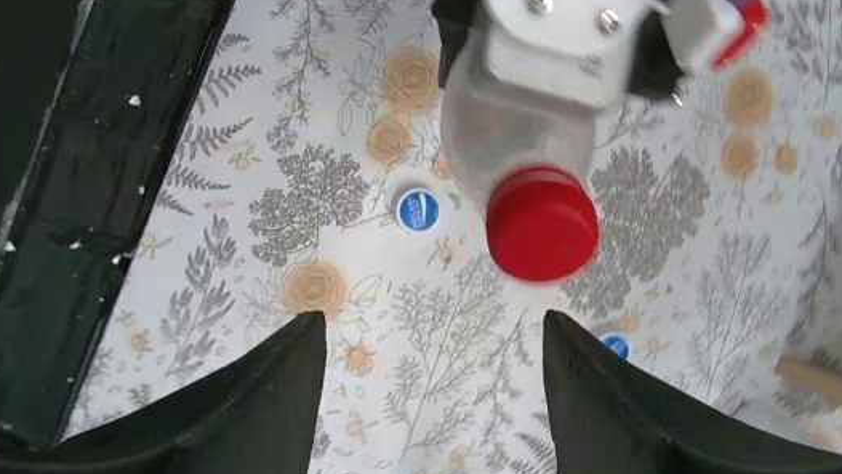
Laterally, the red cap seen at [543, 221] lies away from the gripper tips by 30 millimetres to the right.
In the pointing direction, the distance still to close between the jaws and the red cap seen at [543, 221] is 38 millimetres.
